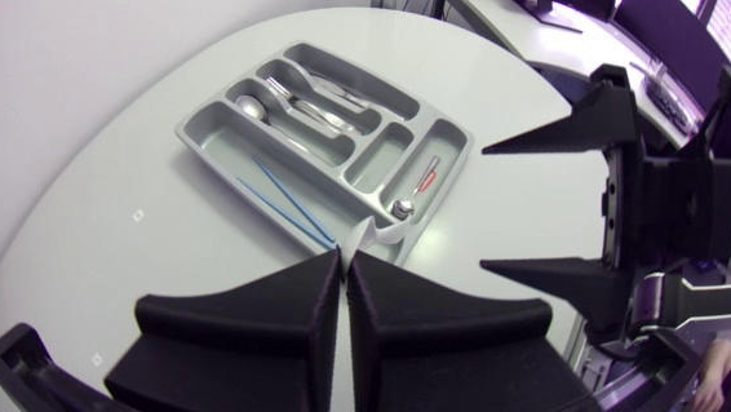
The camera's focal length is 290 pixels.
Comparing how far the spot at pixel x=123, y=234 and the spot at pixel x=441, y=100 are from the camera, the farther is the spot at pixel x=441, y=100.
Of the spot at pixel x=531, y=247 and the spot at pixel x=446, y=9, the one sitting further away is the spot at pixel x=446, y=9.
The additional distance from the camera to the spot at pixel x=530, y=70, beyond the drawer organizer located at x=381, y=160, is eight inches.
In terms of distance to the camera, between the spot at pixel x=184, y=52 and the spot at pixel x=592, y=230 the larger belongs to the spot at pixel x=184, y=52.
